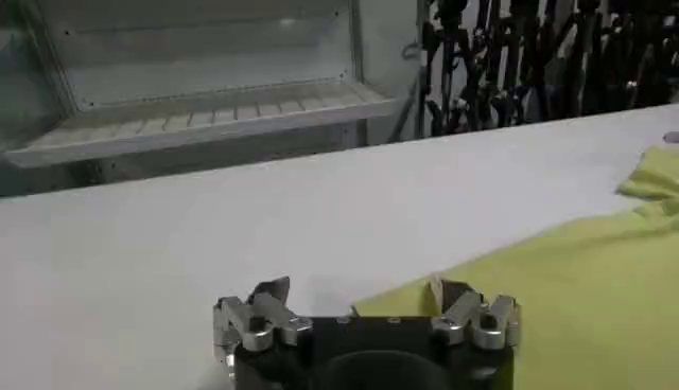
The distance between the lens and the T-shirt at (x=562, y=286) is 24.3 centimeters.
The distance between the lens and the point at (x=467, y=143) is 46.7 centimeters.
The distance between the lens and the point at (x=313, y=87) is 112.3 centimeters.
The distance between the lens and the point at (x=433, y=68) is 114.4 centimeters.
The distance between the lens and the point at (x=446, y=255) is 27.5 centimeters.
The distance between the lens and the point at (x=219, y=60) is 110.6 centimeters.
